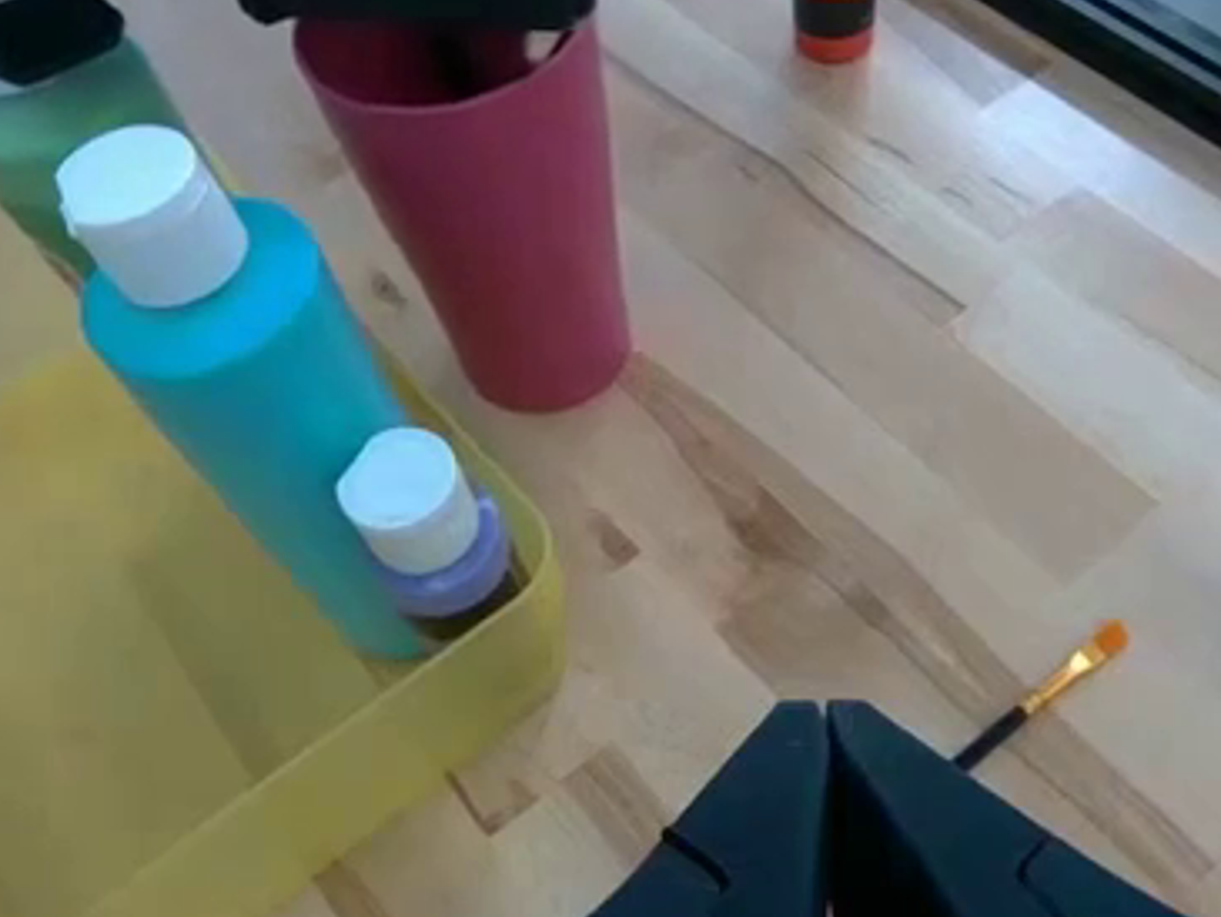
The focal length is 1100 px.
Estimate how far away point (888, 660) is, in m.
0.318
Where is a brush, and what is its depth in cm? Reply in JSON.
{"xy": [1115, 640], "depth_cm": 31.5}
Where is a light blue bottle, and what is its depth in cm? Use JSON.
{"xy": [222, 329], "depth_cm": 21.0}
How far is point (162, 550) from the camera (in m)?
0.355
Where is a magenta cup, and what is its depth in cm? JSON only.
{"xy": [483, 165], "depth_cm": 26.9}
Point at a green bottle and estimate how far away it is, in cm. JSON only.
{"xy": [15, 125], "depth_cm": 24.3}
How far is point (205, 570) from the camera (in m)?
0.349
